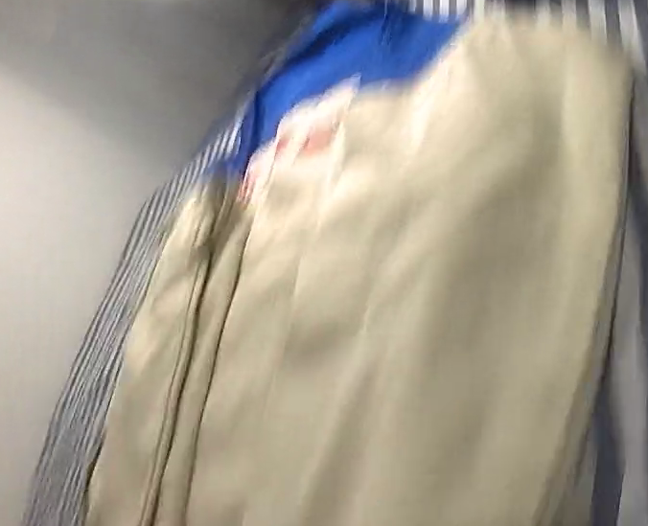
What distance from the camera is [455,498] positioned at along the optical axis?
21.2cm

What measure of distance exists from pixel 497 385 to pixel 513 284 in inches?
2.12

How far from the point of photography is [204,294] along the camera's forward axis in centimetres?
51.4

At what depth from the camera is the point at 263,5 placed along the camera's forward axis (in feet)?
4.732

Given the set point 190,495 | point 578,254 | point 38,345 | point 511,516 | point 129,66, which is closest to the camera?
point 511,516

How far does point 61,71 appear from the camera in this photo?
1.010 metres

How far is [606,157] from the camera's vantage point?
283 mm

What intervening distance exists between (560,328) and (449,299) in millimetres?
55

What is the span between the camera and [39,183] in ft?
3.062

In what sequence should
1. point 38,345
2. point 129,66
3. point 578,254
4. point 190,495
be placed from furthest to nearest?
point 129,66 → point 38,345 → point 190,495 → point 578,254

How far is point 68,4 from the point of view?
104.8cm

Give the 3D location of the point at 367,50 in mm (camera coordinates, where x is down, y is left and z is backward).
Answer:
(-251, -41, -662)

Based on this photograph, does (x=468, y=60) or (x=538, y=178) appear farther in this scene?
(x=468, y=60)

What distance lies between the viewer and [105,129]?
1.049m

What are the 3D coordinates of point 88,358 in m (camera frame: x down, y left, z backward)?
(0.123, 0.348, -0.816)

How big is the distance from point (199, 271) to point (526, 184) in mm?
321

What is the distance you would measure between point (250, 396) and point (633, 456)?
0.276 m

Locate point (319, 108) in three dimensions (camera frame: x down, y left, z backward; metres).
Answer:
(-0.167, 0.009, -0.627)

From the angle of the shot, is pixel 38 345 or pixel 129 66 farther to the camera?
pixel 129 66

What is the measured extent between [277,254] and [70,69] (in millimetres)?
791

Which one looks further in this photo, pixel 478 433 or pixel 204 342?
pixel 204 342

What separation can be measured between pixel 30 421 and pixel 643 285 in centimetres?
85.1

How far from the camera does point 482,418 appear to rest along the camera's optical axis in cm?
23.0
